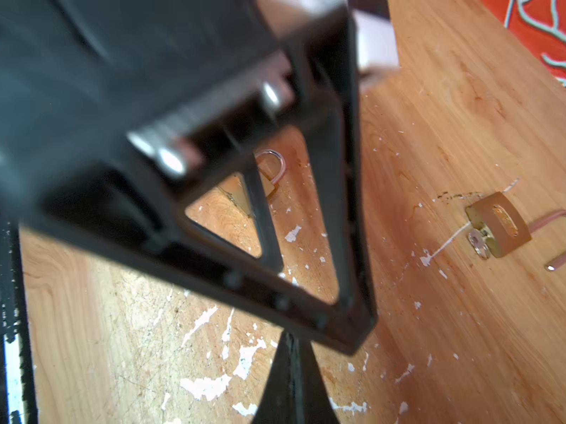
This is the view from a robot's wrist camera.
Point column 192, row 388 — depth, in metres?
0.199m
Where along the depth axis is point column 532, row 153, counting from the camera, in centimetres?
29.7cm
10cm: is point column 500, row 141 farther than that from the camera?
Yes
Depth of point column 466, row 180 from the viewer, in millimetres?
278mm
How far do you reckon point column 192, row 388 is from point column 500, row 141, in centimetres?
43.6cm
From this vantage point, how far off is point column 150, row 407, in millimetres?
194mm
